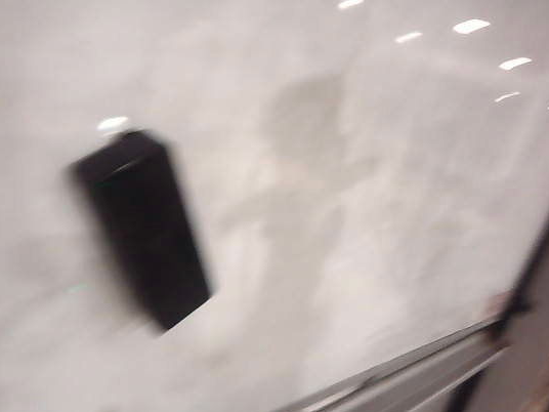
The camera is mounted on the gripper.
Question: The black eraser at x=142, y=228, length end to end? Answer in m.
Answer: close to 0.120 meters

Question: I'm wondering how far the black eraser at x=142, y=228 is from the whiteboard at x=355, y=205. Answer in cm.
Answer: Looks like 24.8 centimeters.

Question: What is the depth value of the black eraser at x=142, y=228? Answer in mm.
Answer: It's about 254 millimeters away.

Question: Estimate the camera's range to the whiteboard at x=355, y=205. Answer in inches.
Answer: It's 17.4 inches away.

